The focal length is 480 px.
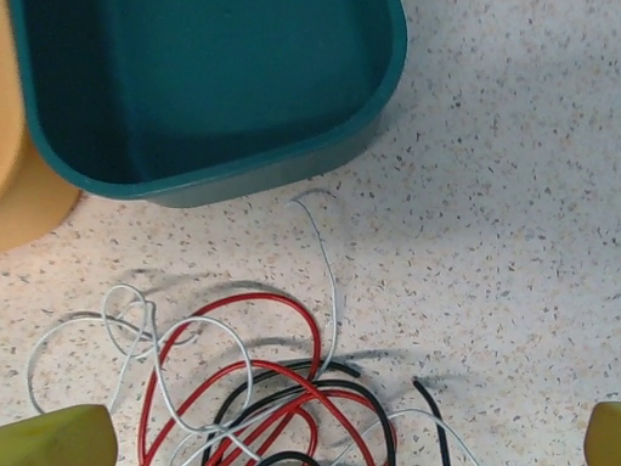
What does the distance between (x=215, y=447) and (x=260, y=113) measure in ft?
0.565

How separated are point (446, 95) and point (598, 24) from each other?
9.2 centimetres

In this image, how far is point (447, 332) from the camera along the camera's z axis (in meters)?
0.227

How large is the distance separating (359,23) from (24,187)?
0.182 meters

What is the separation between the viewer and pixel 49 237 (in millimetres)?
269

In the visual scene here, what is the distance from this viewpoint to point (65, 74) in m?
0.236

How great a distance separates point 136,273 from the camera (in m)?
0.257

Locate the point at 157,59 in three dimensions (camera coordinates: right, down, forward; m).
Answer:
(-0.087, -0.099, 0.280)

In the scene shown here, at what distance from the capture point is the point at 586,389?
0.212m

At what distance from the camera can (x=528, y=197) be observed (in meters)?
0.235

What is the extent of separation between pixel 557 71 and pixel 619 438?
22.3cm

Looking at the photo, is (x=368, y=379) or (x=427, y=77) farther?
(x=427, y=77)

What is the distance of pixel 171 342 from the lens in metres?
0.225

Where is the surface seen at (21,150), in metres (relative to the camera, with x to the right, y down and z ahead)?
(-0.121, -0.035, 0.208)

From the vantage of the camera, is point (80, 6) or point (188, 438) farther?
point (80, 6)

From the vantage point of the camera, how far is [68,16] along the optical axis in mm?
254

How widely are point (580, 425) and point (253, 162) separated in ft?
0.622

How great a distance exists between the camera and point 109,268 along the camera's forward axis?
26.0cm

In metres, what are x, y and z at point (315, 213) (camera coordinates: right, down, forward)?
(0.003, -0.010, 0.250)

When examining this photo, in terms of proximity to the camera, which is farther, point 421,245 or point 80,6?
point 80,6

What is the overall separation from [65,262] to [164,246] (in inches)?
2.22
